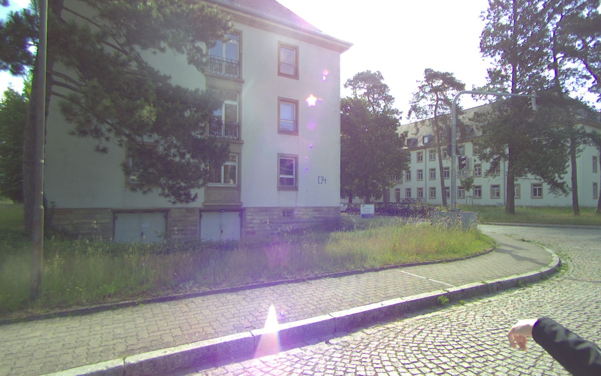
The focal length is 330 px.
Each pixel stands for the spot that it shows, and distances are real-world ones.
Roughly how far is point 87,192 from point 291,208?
1110 centimetres

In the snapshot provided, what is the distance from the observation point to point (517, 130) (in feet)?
82.3

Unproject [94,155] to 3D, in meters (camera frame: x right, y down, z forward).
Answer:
(-9.78, -1.46, 15.54)

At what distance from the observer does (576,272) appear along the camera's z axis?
285 inches

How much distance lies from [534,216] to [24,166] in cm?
2936

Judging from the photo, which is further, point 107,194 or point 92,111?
point 107,194

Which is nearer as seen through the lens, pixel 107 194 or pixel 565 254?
pixel 565 254

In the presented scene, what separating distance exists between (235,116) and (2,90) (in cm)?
3811

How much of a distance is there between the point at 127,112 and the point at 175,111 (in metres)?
1.48

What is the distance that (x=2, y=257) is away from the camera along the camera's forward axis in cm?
635

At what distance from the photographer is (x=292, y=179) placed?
69.7 ft

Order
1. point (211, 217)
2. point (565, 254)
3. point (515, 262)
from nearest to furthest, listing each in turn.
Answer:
point (515, 262), point (565, 254), point (211, 217)

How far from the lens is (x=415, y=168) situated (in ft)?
218

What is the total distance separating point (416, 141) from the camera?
67503 mm

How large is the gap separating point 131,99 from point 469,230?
11762mm

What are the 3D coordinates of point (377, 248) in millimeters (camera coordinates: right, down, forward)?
(1917, 1441, 8160)

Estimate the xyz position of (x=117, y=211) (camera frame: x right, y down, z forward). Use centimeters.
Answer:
(-914, 113, 1635)

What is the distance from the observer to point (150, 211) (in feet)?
56.1

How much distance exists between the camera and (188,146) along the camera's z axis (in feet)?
40.5

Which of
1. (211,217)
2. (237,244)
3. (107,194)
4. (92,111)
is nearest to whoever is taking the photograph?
(92,111)

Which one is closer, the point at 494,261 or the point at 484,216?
the point at 494,261

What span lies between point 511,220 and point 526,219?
5.30 feet

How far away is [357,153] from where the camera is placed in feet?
115
